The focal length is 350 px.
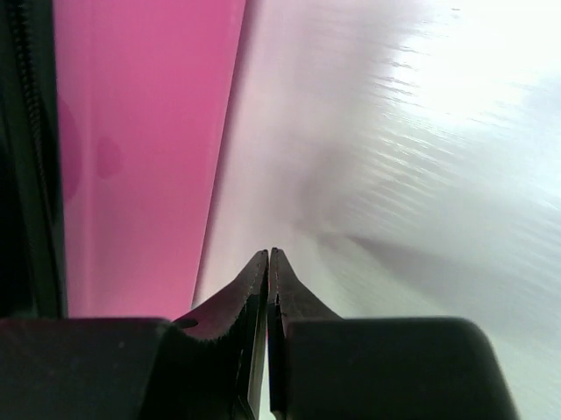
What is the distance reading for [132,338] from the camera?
0.107 ft

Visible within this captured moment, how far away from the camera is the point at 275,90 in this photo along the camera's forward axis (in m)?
0.171

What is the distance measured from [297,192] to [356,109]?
0.051m

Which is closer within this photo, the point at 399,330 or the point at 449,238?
the point at 399,330

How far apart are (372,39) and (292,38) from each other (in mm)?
39

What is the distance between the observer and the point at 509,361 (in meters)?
0.140

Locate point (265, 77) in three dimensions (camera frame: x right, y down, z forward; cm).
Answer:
(-0.8, -6.8, 17.3)

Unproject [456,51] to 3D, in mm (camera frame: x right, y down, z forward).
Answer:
(63, -59, 124)

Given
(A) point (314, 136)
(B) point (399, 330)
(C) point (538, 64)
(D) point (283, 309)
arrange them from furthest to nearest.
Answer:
(A) point (314, 136) > (C) point (538, 64) > (D) point (283, 309) > (B) point (399, 330)

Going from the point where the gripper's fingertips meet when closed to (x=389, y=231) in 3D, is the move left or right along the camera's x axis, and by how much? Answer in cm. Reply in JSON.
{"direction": "right", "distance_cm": 5.4}

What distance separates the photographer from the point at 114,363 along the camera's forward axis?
0.031 meters

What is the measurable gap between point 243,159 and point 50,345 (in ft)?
0.544

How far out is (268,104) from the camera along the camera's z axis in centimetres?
17.5

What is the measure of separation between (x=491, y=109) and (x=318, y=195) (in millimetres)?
81

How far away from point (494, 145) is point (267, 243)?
0.121 meters

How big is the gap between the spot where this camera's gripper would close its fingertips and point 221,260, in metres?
0.083

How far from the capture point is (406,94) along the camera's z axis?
0.138 meters

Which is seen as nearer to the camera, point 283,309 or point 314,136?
point 283,309

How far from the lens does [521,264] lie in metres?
0.129

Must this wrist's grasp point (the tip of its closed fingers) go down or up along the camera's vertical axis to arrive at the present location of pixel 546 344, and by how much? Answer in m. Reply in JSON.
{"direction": "down", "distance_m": 0.031}

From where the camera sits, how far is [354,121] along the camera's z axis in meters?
0.153

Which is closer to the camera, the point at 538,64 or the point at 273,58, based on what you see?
the point at 538,64

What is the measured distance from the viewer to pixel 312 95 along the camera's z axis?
161 millimetres

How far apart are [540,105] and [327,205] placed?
0.092m

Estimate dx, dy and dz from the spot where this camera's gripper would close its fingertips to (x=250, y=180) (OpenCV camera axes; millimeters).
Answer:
(-13, -37, 45)

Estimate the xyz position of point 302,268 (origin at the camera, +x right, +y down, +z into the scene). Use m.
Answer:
(0.011, 0.030, 0.189)

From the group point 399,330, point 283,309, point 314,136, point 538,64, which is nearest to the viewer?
point 399,330
